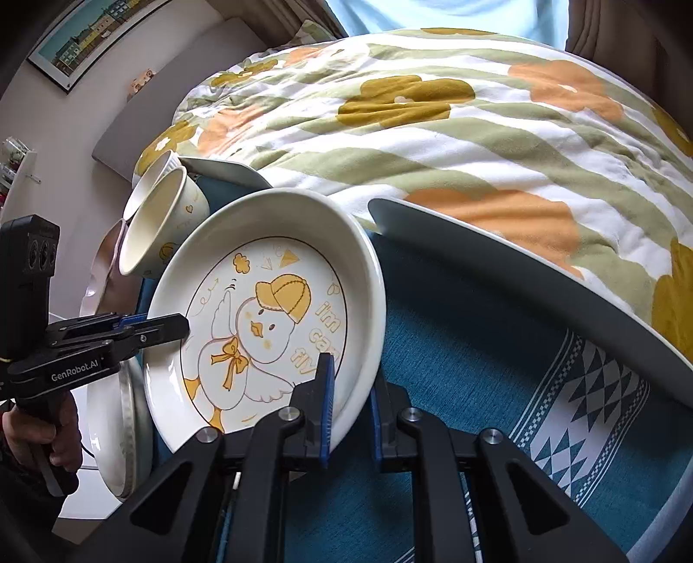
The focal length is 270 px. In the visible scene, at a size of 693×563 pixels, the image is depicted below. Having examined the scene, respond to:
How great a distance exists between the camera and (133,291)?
224 millimetres

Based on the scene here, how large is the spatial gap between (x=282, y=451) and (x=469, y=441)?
0.190 ft

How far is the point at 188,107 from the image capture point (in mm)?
724

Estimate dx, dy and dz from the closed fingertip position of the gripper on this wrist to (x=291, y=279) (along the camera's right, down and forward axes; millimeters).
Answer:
(-31, -45, 14)

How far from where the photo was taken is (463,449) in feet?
0.22

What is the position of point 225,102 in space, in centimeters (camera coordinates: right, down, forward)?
(-42.5, -67.4, 67.4)

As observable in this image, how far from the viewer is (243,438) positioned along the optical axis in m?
0.07

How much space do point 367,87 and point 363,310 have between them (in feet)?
1.82

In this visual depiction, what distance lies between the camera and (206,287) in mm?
161

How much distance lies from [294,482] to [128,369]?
156 millimetres

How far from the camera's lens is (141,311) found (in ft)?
0.73

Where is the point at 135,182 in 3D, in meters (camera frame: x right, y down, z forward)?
(-0.795, -0.427, 0.696)

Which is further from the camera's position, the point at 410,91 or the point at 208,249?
the point at 410,91

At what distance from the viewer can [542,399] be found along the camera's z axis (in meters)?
0.08

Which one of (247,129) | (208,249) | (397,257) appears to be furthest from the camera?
(247,129)

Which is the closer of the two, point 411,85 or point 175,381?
point 175,381

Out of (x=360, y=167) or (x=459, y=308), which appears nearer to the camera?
(x=459, y=308)

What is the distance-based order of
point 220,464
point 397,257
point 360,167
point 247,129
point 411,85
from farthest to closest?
point 247,129, point 411,85, point 360,167, point 397,257, point 220,464

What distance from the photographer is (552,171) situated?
0.830ft

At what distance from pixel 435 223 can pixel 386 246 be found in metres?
0.04

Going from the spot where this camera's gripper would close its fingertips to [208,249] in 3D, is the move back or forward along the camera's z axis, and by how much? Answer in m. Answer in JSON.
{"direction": "forward", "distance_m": 0.034}

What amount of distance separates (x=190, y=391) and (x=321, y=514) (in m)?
0.10

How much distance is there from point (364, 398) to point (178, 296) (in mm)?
143

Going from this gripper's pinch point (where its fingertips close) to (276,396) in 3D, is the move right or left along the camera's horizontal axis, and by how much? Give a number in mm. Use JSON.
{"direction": "left", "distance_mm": 37}

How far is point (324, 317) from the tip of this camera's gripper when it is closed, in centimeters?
2.8

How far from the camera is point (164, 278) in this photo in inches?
5.87

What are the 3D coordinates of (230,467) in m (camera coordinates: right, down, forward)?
(-0.036, 0.053, 0.064)
